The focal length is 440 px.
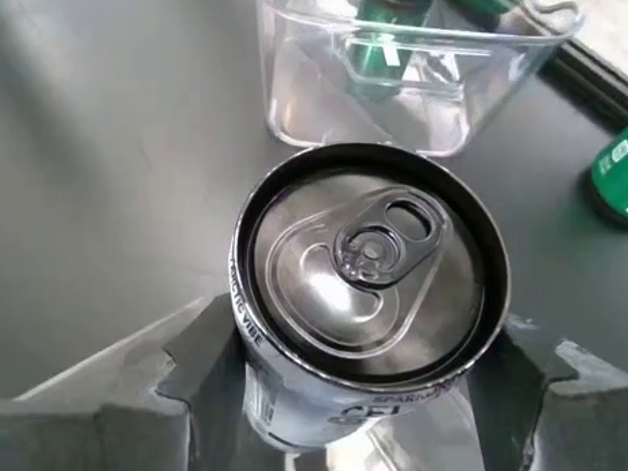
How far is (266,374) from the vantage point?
0.294 ft

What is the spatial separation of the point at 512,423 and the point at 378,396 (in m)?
0.022

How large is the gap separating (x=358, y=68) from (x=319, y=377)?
195 mm

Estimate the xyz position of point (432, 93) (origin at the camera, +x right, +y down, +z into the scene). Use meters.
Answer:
(0.067, -0.081, 0.255)

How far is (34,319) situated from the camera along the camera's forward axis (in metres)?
0.229

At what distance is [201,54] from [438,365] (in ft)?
1.078

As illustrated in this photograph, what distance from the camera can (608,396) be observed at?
2.17 inches

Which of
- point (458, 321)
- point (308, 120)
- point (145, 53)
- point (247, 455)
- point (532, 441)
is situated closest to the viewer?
point (532, 441)

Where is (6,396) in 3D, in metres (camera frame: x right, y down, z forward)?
(-0.153, 0.080, 0.208)

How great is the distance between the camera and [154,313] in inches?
9.35

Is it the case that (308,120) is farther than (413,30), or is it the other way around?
(308,120)

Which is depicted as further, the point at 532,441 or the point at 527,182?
the point at 527,182

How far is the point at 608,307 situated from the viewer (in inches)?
10.62

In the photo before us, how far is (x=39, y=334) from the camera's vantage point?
225 mm

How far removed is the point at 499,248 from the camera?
0.298 ft

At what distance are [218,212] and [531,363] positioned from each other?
22.5 centimetres

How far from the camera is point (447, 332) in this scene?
87mm
